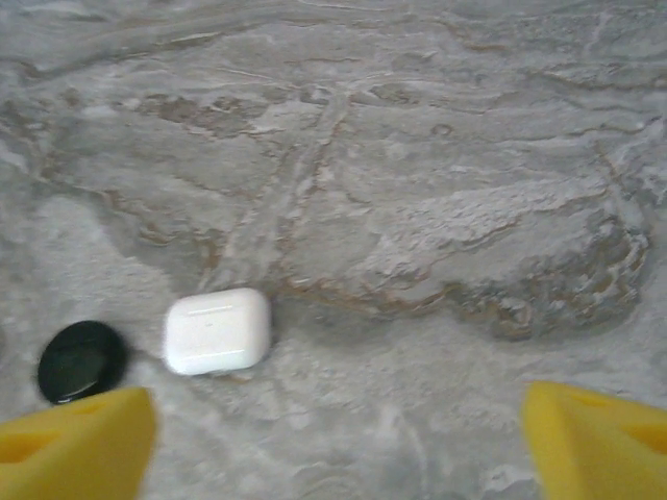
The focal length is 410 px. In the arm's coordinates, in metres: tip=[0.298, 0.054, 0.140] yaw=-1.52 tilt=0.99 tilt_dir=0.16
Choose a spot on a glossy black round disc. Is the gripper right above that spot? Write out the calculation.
Glossy black round disc: pixel (84, 359)
Spot straight below the gripper: (384, 450)
Error right in the image ≈ -0.162 m
Error up in the image ≈ 0.048 m
Image right, in the arm's axes = (cos(yaw), sin(yaw)) = (cos(-1.52), sin(-1.52)) = (0.051, -0.999)
Image up, in the arm's axes = (-sin(yaw), cos(yaw)) = (0.999, 0.051)
Move = error right × image right + error up × image up = -0.162 × (0.051, -0.999) + 0.048 × (0.999, 0.051) = (0.040, 0.164) m
Goal = tip + move = (0.298, 0.054) + (0.040, 0.164) = (0.338, 0.218) m
Distance to move = √(0.040² + 0.164²) = 0.169 m
Lined up (within 0.02 m)? 0.169 ≥ 0.02, so no
